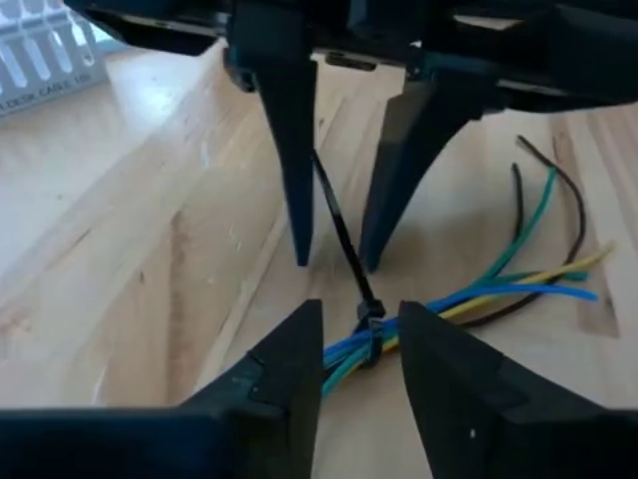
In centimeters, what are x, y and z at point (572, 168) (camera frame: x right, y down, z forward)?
(13.2, -3.7, 22.1)

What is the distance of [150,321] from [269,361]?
0.350 feet

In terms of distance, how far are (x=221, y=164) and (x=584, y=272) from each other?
7.02 inches

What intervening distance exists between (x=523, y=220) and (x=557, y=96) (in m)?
0.06

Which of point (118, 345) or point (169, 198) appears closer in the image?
point (118, 345)

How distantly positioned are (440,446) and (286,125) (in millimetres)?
111

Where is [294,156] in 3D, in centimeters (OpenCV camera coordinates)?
(-0.9, -3.0, 15.7)

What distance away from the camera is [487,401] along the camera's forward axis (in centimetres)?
6.1

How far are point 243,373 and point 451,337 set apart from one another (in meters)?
0.04

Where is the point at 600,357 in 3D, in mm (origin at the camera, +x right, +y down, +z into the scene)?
(98, 41, 147)

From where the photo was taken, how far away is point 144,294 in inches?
6.70

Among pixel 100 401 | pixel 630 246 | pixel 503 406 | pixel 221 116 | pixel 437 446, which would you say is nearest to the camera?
pixel 503 406

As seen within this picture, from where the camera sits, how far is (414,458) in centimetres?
12.8

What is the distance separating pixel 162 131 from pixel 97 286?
115 mm

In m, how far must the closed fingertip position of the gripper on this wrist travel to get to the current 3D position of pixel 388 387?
0.05

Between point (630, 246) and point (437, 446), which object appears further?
point (630, 246)

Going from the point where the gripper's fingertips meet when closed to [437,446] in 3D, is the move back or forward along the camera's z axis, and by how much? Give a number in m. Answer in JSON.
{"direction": "back", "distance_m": 0.030}

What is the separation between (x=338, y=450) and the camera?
130mm

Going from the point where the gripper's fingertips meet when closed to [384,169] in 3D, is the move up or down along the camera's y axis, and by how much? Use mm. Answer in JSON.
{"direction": "up", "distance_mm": 47}

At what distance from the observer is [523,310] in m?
0.16

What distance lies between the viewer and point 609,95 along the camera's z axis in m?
0.14

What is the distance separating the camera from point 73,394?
14.2 centimetres

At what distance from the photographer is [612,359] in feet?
0.48

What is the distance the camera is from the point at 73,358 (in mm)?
151

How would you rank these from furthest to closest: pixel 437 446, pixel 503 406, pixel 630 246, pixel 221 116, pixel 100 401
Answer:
1. pixel 221 116
2. pixel 630 246
3. pixel 100 401
4. pixel 437 446
5. pixel 503 406

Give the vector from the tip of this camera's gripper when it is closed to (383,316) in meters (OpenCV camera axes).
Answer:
(0.013, 0.009, 0.051)

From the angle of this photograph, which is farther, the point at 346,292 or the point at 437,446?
the point at 346,292
